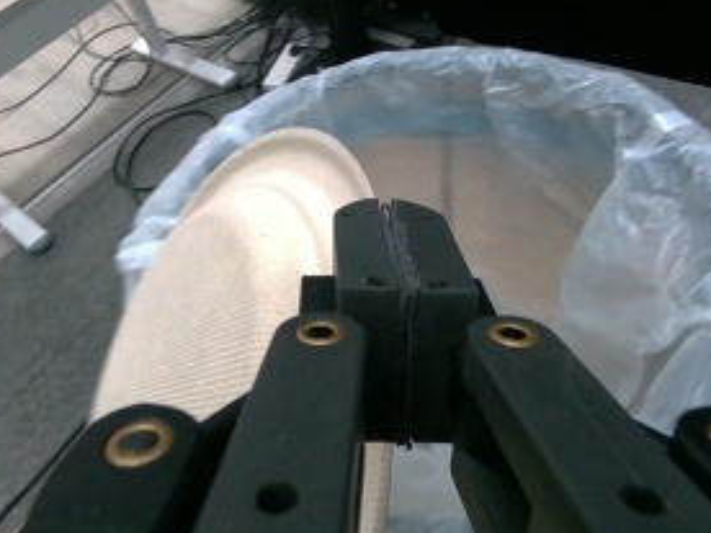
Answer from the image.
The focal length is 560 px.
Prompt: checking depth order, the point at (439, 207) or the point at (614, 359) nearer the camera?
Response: Should be the point at (614, 359).

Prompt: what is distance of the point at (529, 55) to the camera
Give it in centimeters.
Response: 27.0 cm or so.

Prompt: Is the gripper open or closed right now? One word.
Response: Closed

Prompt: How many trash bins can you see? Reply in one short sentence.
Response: There is one trash bin in view.

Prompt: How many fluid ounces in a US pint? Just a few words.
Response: 16 US fluid ounces

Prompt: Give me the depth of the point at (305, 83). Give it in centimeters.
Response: Close to 28.6 cm.

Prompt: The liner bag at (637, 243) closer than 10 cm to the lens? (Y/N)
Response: N

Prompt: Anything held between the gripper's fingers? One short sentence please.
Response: No, there's nothing held between the fingers.

